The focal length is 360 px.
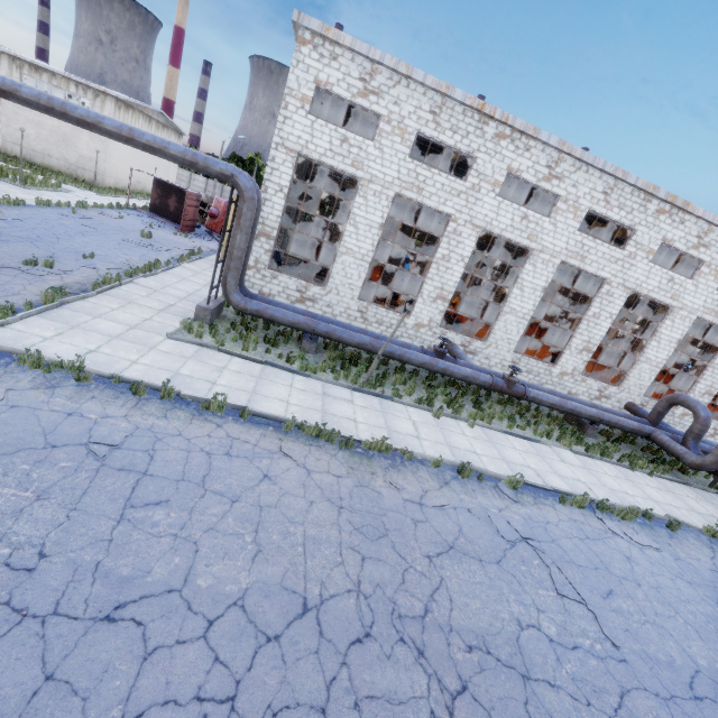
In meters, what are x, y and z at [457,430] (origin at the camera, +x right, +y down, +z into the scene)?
(3.34, 2.42, 12.22)

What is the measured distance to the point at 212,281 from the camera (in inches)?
506

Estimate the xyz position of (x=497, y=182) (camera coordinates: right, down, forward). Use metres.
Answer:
(6.30, -8.04, 16.33)

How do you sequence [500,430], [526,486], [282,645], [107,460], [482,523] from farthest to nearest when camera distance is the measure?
[500,430]
[526,486]
[482,523]
[107,460]
[282,645]

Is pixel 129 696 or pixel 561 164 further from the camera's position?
pixel 561 164

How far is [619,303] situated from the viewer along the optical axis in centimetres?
1900

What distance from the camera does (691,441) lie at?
52.5 ft

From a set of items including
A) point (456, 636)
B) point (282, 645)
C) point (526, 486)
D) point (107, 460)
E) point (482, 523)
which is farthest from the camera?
point (526, 486)

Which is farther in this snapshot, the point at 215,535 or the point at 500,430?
the point at 500,430

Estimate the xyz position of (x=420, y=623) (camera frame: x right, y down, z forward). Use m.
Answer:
(0.92, 3.98, 5.41)

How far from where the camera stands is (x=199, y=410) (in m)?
8.29

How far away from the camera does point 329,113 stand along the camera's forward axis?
24969 millimetres

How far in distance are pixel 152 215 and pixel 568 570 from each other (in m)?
34.6

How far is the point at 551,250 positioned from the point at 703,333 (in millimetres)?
36532

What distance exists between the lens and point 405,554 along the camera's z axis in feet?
21.4

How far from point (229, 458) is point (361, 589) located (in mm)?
3485

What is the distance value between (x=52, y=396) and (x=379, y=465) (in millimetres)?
7016

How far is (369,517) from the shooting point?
23.1 feet

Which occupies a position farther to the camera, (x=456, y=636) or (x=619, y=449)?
(x=619, y=449)

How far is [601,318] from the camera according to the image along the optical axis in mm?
19234

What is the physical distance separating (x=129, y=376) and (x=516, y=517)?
9936 millimetres

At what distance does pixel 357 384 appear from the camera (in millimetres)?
12844

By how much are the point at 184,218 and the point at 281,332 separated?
18829mm
